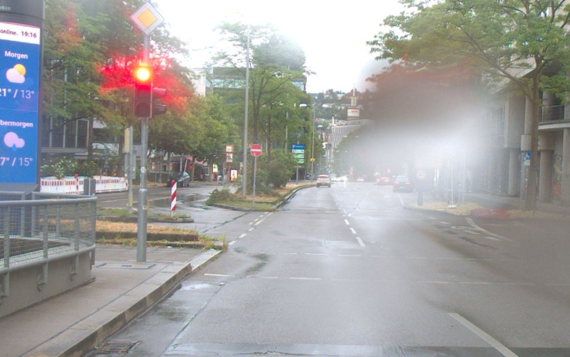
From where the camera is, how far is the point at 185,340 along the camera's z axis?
7583mm

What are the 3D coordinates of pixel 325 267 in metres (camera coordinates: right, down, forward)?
(0.75, 1.56, 14.09)

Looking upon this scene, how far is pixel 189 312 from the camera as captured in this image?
9197 millimetres

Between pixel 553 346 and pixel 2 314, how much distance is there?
543 centimetres

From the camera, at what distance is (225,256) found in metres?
15.5

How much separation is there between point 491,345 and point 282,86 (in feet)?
140

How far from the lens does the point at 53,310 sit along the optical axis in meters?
8.24

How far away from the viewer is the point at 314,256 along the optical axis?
1590cm

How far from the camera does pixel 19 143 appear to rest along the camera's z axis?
17.1 metres

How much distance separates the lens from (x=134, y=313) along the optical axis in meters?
8.61

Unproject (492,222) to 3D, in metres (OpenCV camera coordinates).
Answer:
(8.52, 1.71, 31.04)

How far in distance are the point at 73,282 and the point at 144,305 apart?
103cm

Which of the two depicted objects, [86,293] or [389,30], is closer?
[86,293]

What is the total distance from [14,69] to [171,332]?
10.8 meters

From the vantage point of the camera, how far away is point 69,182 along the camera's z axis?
51.7m

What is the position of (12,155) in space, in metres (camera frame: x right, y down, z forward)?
(-5.85, -0.47, 16.95)

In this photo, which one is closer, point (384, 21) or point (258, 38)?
point (384, 21)

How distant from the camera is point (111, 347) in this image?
23.9 feet

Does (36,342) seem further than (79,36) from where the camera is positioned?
No

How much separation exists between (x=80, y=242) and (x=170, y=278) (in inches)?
66.7

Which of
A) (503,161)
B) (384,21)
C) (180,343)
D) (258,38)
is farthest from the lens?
(503,161)

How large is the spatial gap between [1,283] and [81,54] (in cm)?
4659

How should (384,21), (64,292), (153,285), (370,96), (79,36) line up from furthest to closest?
(79,36)
(384,21)
(370,96)
(153,285)
(64,292)
